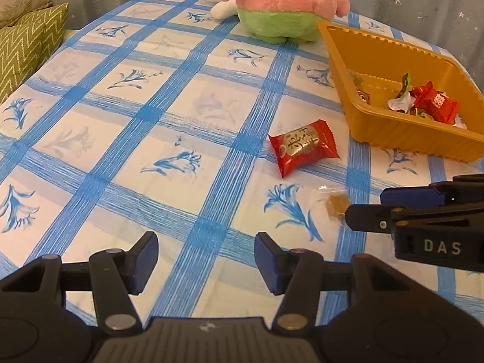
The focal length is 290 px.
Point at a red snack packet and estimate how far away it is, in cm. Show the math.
Location: (309, 143)
Endpoints: (298, 128), (310, 163)
Size in the image = sqrt((310 - 298)**2 + (163 - 128)**2) = 37 px
True size ~ 3.5 cm
Distance from the camera = focal length * true size / size in the image = 290 * 3.5 / 37 = 27.4 cm
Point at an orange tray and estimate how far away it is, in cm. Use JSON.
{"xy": [379, 60], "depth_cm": 37.6}
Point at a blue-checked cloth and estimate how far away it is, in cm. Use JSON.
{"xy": [143, 126], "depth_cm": 31.5}
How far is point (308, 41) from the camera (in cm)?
44.9
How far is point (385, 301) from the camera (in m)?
0.060
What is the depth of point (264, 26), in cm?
40.0
